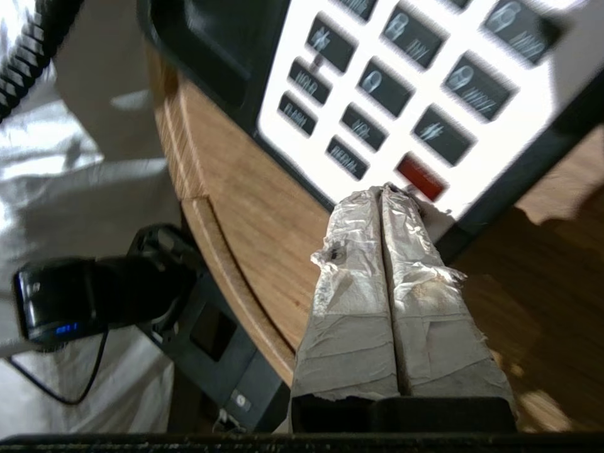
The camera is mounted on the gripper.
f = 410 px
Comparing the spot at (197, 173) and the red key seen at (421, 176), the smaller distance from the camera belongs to the red key seen at (421, 176).
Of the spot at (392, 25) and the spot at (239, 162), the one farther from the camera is the spot at (239, 162).
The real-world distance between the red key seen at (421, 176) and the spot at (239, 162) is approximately 10.5 cm.
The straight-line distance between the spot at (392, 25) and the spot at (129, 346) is 93.9 cm.
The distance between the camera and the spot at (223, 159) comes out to 20.0 cm.
